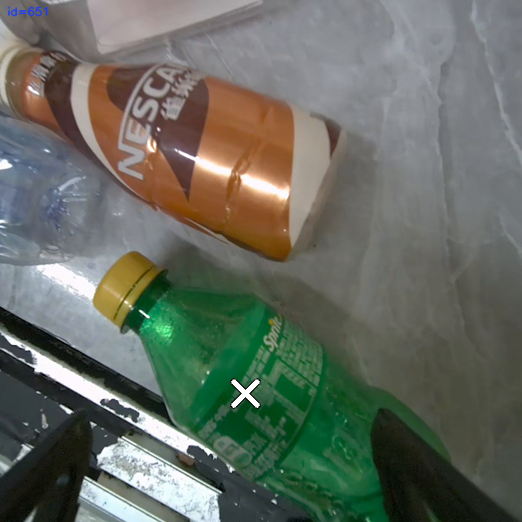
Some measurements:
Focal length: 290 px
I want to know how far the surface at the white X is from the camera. 10.2 cm
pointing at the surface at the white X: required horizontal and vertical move Right: 0.7 cm, then up: 0.2 cm
